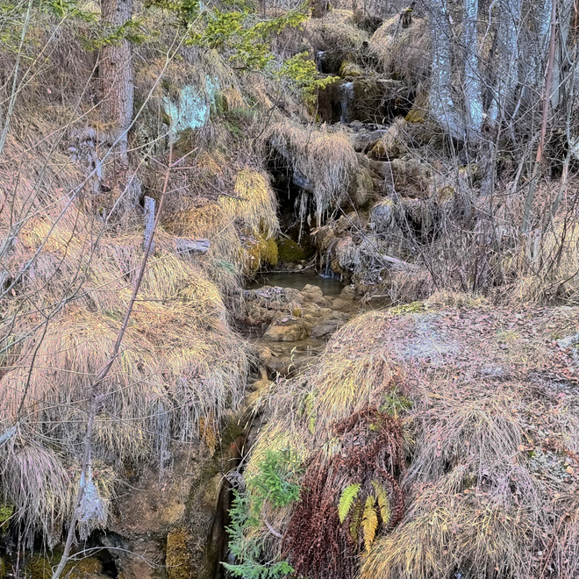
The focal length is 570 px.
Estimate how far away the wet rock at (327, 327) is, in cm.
552.7
